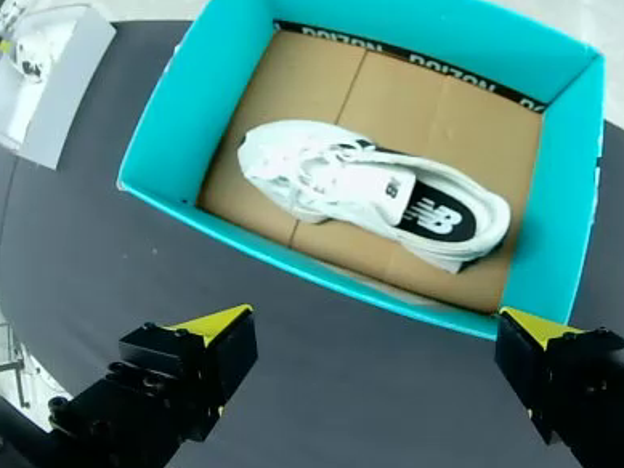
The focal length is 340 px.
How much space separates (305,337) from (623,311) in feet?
1.41

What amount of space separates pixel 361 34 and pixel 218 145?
230 millimetres

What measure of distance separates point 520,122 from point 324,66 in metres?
0.27

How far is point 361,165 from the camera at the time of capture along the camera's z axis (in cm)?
30.2

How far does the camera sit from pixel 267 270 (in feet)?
1.34

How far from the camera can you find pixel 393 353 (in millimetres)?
373

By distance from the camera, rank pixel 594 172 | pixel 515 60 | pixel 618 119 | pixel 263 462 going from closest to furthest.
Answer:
pixel 594 172 < pixel 515 60 < pixel 263 462 < pixel 618 119

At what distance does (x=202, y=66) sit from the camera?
324 millimetres

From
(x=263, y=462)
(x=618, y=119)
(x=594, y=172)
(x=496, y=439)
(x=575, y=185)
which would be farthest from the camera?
(x=618, y=119)

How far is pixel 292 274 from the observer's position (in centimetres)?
40.2

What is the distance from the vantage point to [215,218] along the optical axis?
396mm

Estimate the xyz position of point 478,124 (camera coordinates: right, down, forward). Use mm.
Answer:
(200, -132, 361)

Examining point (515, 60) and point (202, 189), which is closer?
point (515, 60)

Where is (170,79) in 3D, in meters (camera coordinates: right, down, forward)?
(-0.145, -0.143, 0.289)

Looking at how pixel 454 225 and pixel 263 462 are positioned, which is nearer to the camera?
pixel 454 225

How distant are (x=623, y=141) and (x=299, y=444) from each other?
625mm

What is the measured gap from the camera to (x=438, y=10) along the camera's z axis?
0.27 metres

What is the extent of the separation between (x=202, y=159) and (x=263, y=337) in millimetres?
229

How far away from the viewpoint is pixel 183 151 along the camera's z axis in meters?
0.36

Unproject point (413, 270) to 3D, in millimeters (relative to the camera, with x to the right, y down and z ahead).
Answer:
(111, 42, 368)

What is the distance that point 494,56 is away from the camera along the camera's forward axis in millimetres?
294

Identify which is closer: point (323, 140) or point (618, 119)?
point (323, 140)

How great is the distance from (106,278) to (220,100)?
1.057 feet
